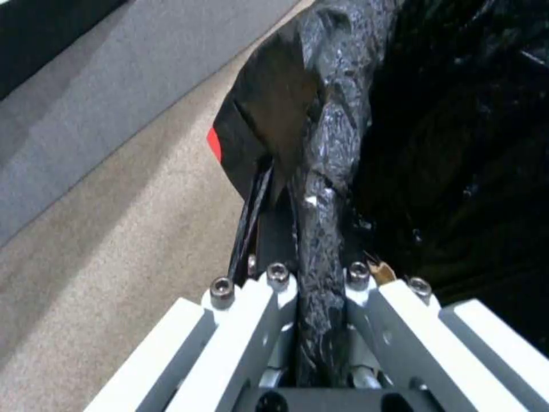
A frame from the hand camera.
- Quick one: depth of the surface at [74, 89]?
- 39.4 cm
- How far off is the surface at [30, 333] from whoever took this picture?
- 38.0 cm
- what's the real distance the surface at [62, 254] to the surface at [74, 89]
- 18.9 cm
- Is the surface at [62, 254] nearer than 90 cm to the camera or not?
- Yep
- Work out how far the surface at [70, 218] is from the camera's viewpoint.
- 45.1 cm
- Looking at this photo, what's the depth of the surface at [50, 211]?
- 45.3 cm
- Tell me how far into the scene the surface at [132, 288] sits, measured from the camera.
- 41.3 cm
